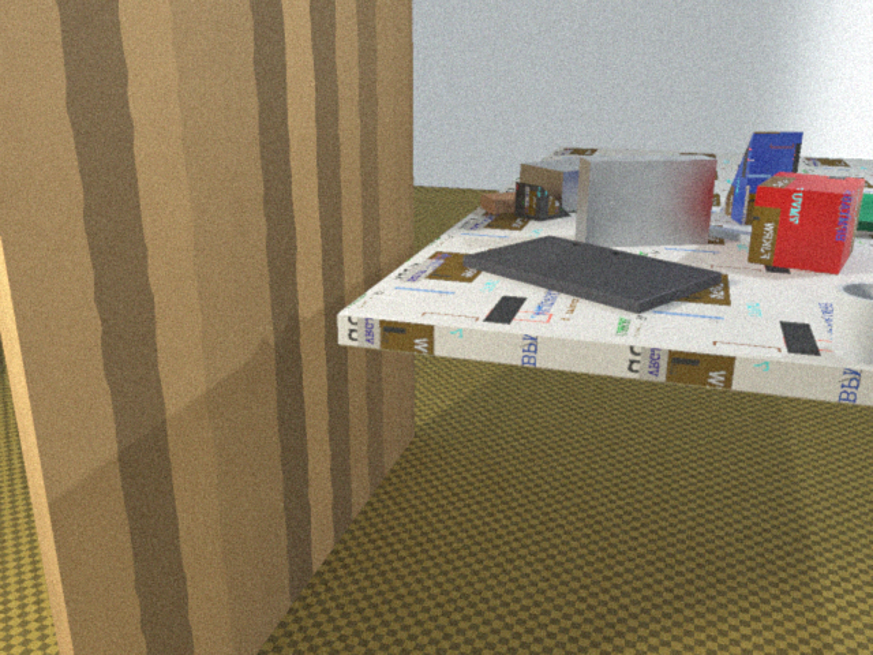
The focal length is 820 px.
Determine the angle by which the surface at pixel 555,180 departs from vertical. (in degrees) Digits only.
0
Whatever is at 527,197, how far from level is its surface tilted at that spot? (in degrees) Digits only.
90
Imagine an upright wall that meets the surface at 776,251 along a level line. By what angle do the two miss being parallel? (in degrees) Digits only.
0
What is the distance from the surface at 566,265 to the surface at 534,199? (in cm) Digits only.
25.5
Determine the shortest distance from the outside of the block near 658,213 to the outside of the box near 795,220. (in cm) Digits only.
5.5
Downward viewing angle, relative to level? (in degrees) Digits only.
19
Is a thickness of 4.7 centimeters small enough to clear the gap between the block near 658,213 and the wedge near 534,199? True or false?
true
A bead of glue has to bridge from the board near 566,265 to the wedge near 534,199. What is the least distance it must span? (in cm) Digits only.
11.7
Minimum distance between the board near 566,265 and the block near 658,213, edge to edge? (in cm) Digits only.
1.6
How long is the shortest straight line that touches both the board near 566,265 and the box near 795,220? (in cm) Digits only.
8.8
